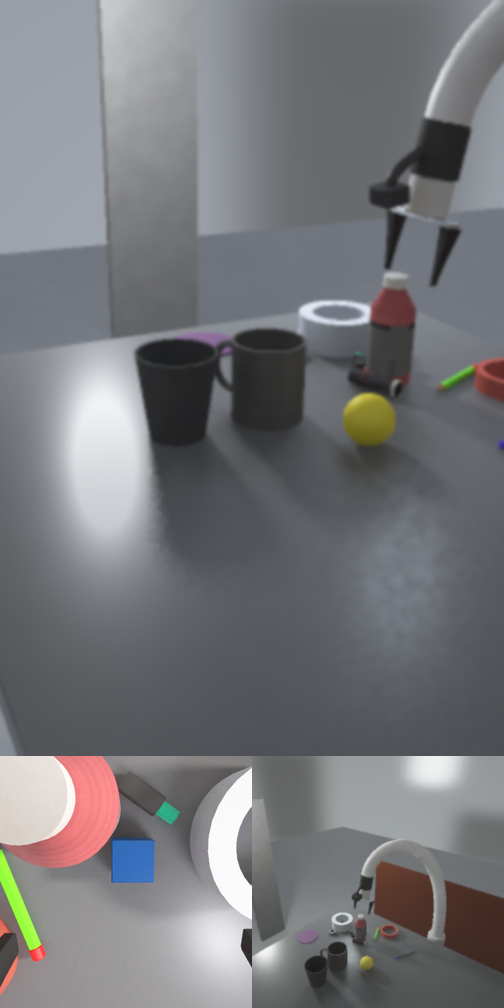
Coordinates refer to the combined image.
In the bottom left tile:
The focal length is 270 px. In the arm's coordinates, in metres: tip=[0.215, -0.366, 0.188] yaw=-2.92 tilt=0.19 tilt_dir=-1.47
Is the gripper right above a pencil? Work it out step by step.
Pencil: pixel (15, 900)
Going straight down, the gripper lands at: (125, 874)
Error right in the image ≈ -0.087 m
Error up in the image ≈ -0.017 m
Image right, in the arm's axes = (cos(yaw), sin(yaw)) = (cos(-2.92), sin(-2.92)) = (-0.976, -0.220)
Image up, in the arm's axes = (-sin(yaw), cos(yaw)) = (0.220, -0.976)
Move = error right × image right + error up × image up = -0.087 × (-0.976, -0.220) + (-0.017) × (0.220, -0.976) = (0.081, 0.036) m
Goal = tip + move = (0.215, -0.366) + (0.081, 0.036) = (0.296, -0.330) m
Distance to move = √(0.081² + 0.036²) = 0.089 m
Lined up (within 0.02 m)? 0.089 ≥ 0.02, so no
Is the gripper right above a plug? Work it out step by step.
Plug: pixel (147, 798)
Going straight down, the gripper lands at: (125, 874)
Error right in the image ≈ 0.017 m
Error up in the image ≈ 0.060 m
Image right, in the arm's axes = (cos(yaw), sin(yaw)) = (cos(-2.92), sin(-2.92)) = (-0.976, -0.220)
Image up, in the arm's axes = (-sin(yaw), cos(yaw)) = (0.220, -0.976)
Move = error right × image right + error up × image up = 0.017 × (-0.976, -0.220) + 0.060 × (0.220, -0.976) = (-0.003, -0.062) m
Goal = tip + move = (0.215, -0.366) + (-0.003, -0.062) = (0.212, -0.428) m
Distance to move = √((-0.003)² + (-0.062)²) = 0.062 m
Lined up (within 0.02 m)? 0.062 ≥ 0.02, so no
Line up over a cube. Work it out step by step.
Cube: pixel (132, 859)
Going straight down, the gripper lands at: (125, 874)
Error right in the image ≈ 0.004 m
Error up in the image ≈ 0.017 m
Image right, in the arm's axes = (cos(yaw), sin(yaw)) = (cos(-2.92), sin(-2.92)) = (-0.976, -0.220)
Image up, in the arm's axes = (-sin(yaw), cos(yaw)) = (0.220, -0.976)
Move = error right × image right + error up × image up = 0.004 × (-0.976, -0.220) + 0.017 × (0.220, -0.976) = (0.000, -0.017) m
Goal = tip + move = (0.215, -0.366) + (0.000, -0.017) = (0.215, -0.383) m
Distance to move = √(0.000² + (-0.017)²) = 0.017 m
Lined up before moving (within 0.02 m)? 0.017 < 0.02, so yes
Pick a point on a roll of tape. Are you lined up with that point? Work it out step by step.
Roll of tape: pixel (224, 822)
Going straight down, the gripper lands at: (125, 874)
Error right in the image ≈ 0.061 m
Error up in the image ≈ 0.043 m
Image right, in the arm's axes = (cos(yaw), sin(yaw)) = (cos(-2.92), sin(-2.92)) = (-0.976, -0.220)
Image up, in the arm's axes = (-sin(yaw), cos(yaw)) = (0.220, -0.976)
Move = error right × image right + error up × image up = 0.061 × (-0.976, -0.220) + 0.043 × (0.220, -0.976) = (-0.050, -0.055) m
Goal = tip + move = (0.215, -0.366) + (-0.050, -0.055) = (0.165, -0.421) m
Distance to move = √((-0.050)² + (-0.055)²) = 0.074 m
Lined up (within 0.02 m)? 0.074 ≥ 0.02, so no
